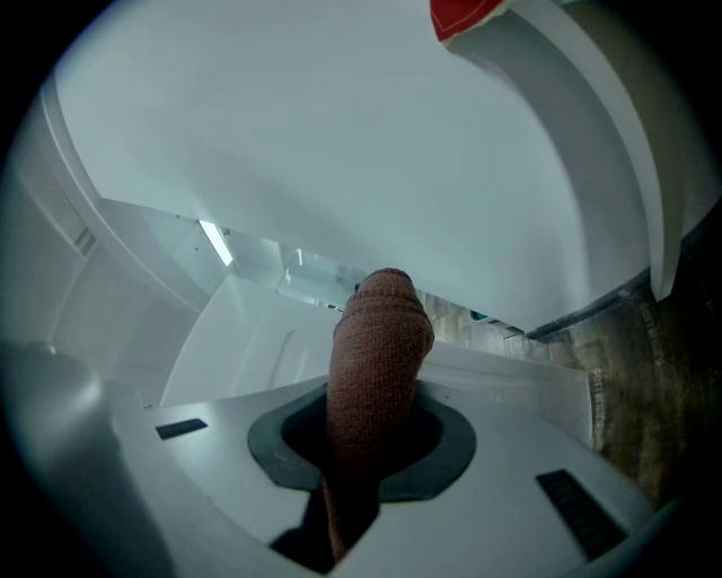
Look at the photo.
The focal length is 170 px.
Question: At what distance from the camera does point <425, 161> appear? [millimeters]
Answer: I'd say 163 millimeters.

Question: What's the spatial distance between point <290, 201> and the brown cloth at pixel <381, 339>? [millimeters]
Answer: That's roughly 280 millimeters.

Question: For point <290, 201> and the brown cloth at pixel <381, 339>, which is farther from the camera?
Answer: I think point <290, 201>.

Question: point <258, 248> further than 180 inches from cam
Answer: No.

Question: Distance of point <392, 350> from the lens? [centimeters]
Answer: Roughly 6.8 centimeters.

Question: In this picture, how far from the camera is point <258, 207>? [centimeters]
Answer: Roughly 27.1 centimeters from the viewpoint.

